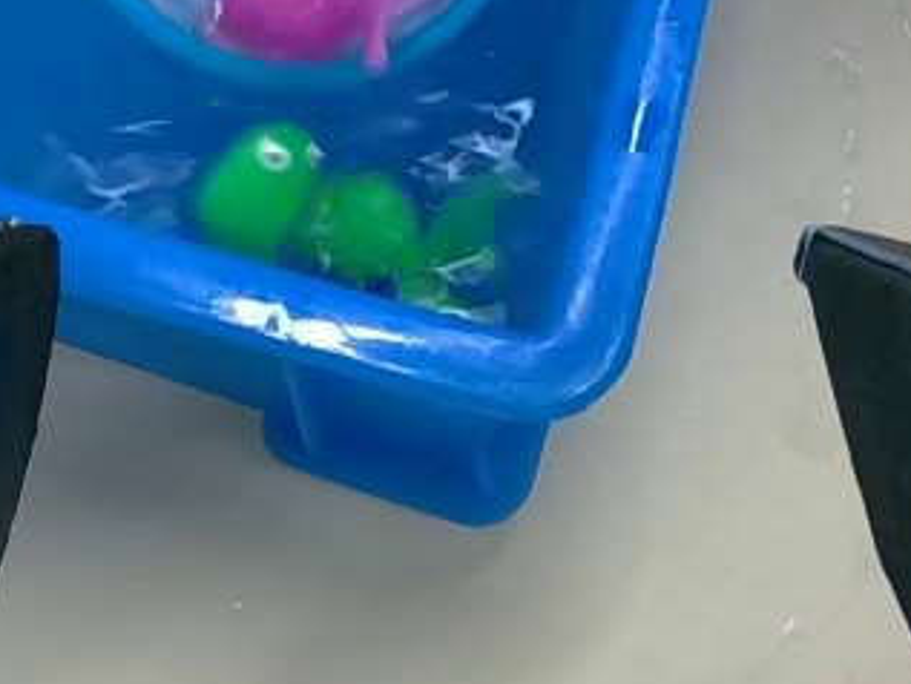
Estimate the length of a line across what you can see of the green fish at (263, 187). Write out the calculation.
Real size ≈ 1.7 cm
Edge pixels: (213, 166), (305, 206)
Size in the image = √((305 - 213)² + (206 - 166)²) = 100 px
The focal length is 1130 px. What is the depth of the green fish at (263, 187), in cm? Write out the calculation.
Distance = focal length × real size / size in the image = 1130 × 1.7 / 100 = 19.2 cm
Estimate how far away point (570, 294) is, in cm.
13.5
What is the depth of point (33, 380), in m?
0.096
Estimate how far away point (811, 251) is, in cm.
9.8
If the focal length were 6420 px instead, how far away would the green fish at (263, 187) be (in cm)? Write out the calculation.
Distance = focal length × real size / size in the image = 6420 × 1.7 / 100 = 109.1 cm
